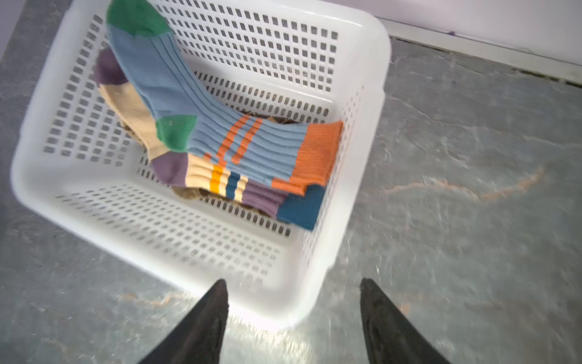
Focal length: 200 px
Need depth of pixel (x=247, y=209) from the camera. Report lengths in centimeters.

27.7 centimetres

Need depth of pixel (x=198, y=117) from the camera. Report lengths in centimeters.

24.1 centimetres

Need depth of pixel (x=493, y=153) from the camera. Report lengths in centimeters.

24.3 centimetres

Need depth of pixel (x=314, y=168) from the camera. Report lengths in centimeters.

20.3 centimetres

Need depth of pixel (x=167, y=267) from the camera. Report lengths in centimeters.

18.4 centimetres

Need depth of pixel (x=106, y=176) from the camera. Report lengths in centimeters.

27.5 centimetres

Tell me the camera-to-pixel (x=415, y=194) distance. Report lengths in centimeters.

25.2 centimetres

